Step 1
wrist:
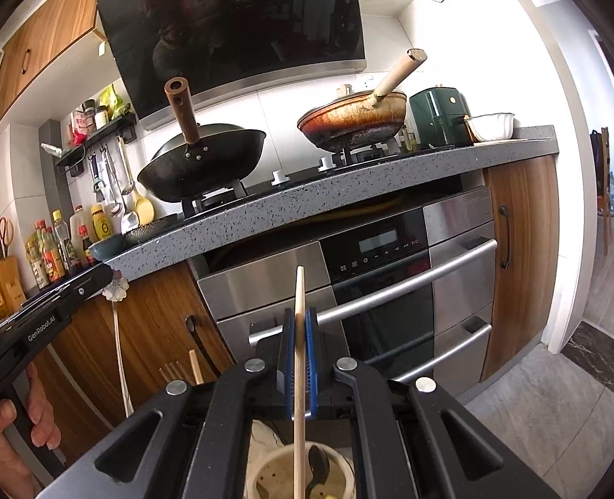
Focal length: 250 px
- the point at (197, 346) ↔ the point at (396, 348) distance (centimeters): 38.2
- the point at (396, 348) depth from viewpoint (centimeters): 45.7
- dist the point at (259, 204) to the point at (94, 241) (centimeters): 84.8
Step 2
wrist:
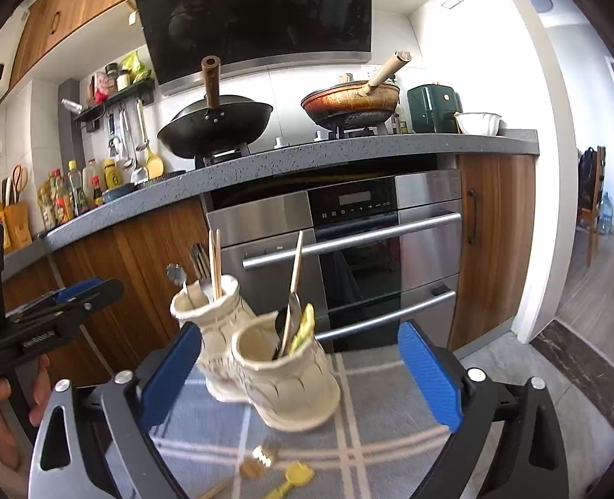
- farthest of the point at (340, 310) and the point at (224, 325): point at (340, 310)
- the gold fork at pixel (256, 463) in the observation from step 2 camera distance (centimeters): 18.9
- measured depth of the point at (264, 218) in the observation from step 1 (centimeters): 32.7
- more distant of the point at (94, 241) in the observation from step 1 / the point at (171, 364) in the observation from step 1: point at (94, 241) in the observation from step 1
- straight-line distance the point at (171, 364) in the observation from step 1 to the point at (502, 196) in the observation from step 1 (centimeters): 77.2
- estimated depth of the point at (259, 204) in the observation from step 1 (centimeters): 32.2
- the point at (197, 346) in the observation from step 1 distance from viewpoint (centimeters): 38.1
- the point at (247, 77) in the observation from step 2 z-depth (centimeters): 84.0
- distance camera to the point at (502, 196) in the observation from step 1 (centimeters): 42.7
